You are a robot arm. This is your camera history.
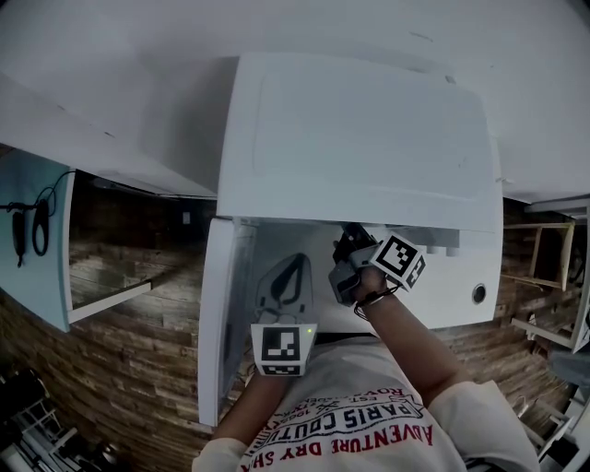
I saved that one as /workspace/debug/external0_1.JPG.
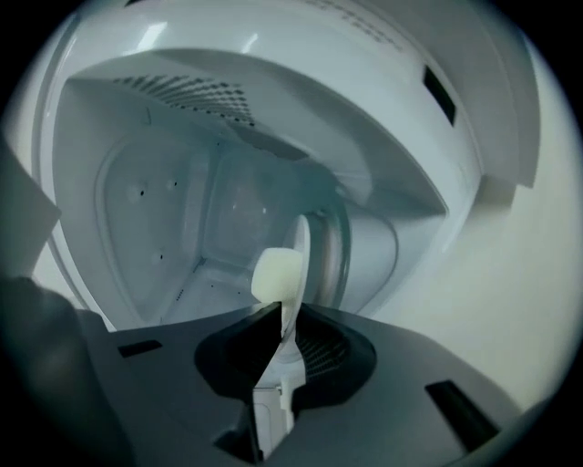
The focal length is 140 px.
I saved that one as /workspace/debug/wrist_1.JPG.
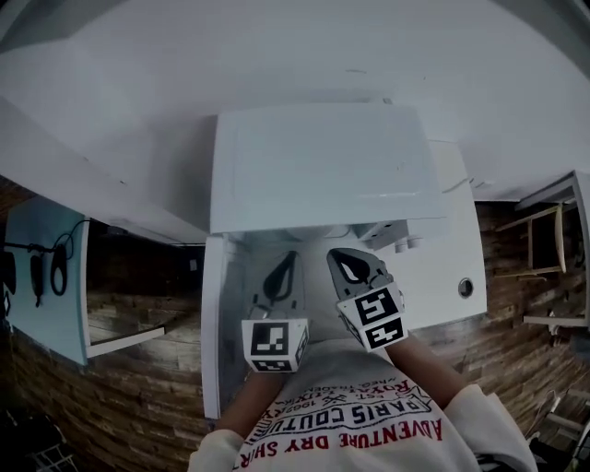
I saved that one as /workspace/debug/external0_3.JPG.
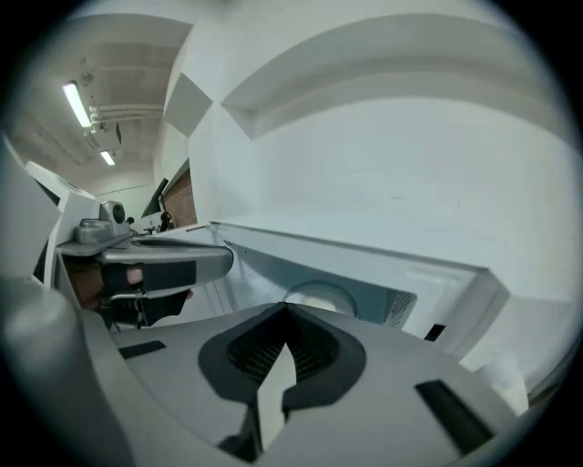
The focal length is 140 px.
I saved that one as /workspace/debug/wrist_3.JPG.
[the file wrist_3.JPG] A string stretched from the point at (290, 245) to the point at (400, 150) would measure 40 cm.
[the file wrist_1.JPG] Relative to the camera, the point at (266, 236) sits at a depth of 29 cm.
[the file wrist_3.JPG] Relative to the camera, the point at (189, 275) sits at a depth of 9 cm.
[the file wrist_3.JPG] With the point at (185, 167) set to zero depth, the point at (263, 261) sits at -66 cm.
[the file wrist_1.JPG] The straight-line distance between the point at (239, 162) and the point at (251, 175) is 4 cm.
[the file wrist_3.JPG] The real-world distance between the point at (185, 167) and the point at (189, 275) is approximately 144 cm.
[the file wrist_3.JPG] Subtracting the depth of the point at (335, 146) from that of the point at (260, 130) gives 15 cm.
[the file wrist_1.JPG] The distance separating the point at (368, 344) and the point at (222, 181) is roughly 31 cm.
